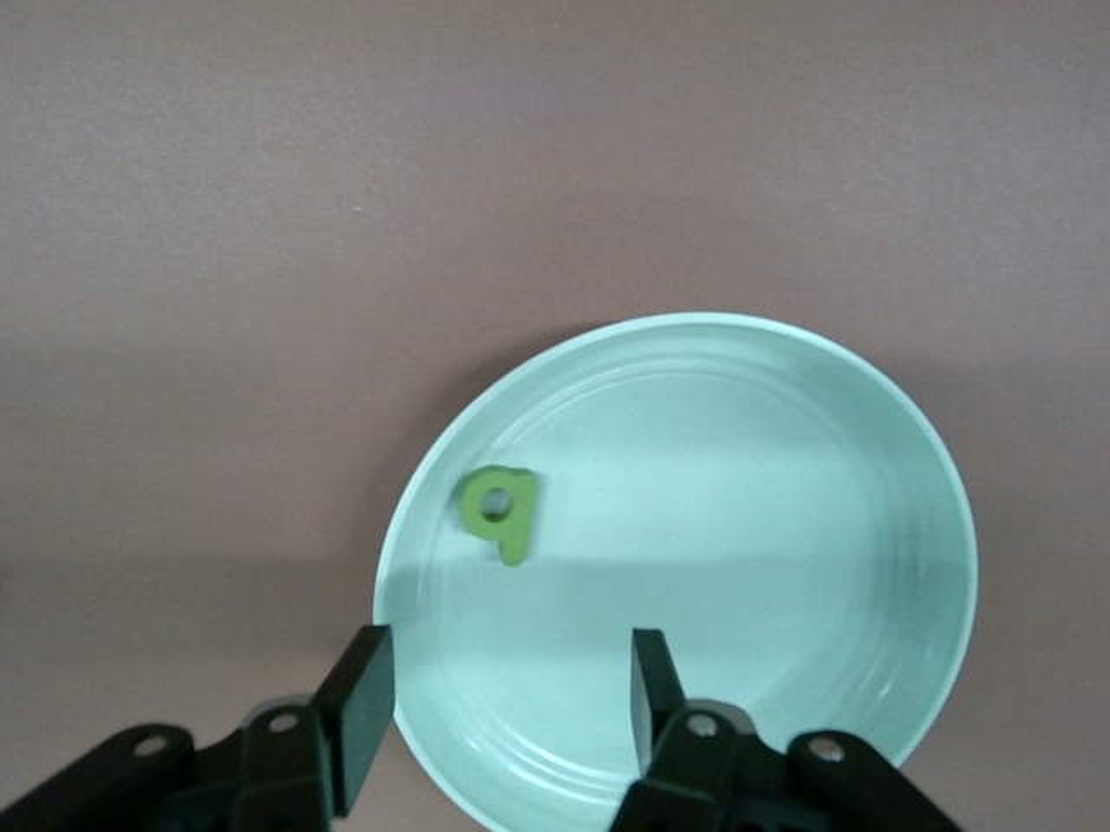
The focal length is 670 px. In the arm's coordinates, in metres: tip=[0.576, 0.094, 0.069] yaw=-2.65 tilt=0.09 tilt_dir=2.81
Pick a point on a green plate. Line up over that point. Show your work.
Green plate: at (835, 520)
Going straight down, the gripper lands at: (514, 563)
Offset right in the image ≈ 0.113 m
Offset up in the image ≈ 0.010 m
Image right, in the arm's axes = (cos(yaw), sin(yaw)) = (cos(-2.65), sin(-2.65)) = (-0.882, -0.472)
Image up, in the arm's axes = (-sin(yaw), cos(yaw)) = (0.472, -0.882)
Move = offset right * image right + offset up * image up = 0.113 * (-0.882, -0.472) + 0.010 * (0.472, -0.882) = (-0.095, -0.062) m
Goal = tip + move = (0.576, 0.094) + (-0.095, -0.062) = (0.481, 0.032) m
Distance to move = sqrt((-0.095)^2 + (-0.062)^2) = 0.113 m
Lined up before the move (within 0.02 m)? 0.113 >= 0.02, so no
